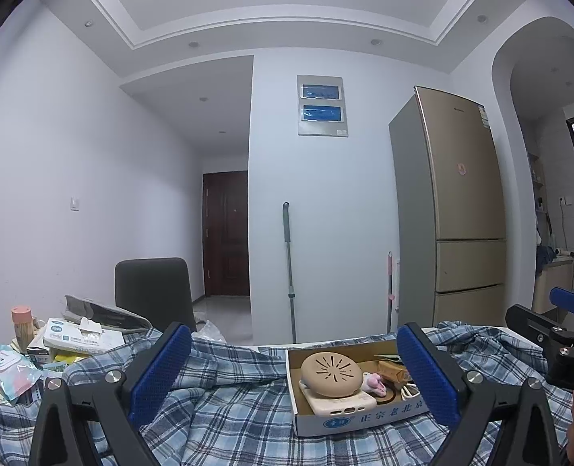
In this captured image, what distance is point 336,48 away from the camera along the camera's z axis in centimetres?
156.2

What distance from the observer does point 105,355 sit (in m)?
0.26

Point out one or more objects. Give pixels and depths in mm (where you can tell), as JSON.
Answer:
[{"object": "small pink plush", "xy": [375, 384], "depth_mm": 289}, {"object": "pink-capped bottle", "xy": [23, 326]}, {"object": "dark chair", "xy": [154, 290], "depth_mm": 933}, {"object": "shallow cardboard box", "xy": [359, 417], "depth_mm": 215}, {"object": "beige round disc", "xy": [332, 374], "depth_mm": 267}, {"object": "blue plaid shirt", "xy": [246, 431], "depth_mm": 227}]

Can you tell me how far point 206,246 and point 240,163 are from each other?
157.0cm

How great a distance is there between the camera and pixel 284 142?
1.53 meters

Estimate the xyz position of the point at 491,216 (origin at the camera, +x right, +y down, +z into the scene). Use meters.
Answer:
(1.077, -0.112, 0.979)

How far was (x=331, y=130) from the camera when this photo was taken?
1.52 meters

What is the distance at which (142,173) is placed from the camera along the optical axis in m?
2.26

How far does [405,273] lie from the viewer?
1.37 meters

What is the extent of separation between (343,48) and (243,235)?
3226 mm

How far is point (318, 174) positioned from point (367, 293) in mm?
804

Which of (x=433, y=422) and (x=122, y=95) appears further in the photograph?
(x=122, y=95)

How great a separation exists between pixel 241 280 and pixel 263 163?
9.659 feet

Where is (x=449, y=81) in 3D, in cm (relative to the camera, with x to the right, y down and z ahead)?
(142.4, -140.5, 155.3)

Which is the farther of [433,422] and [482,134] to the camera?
[482,134]

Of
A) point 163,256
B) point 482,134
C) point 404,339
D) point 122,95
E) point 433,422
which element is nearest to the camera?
point 404,339

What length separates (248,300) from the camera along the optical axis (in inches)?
152.30

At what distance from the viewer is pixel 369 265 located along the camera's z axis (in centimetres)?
147.7
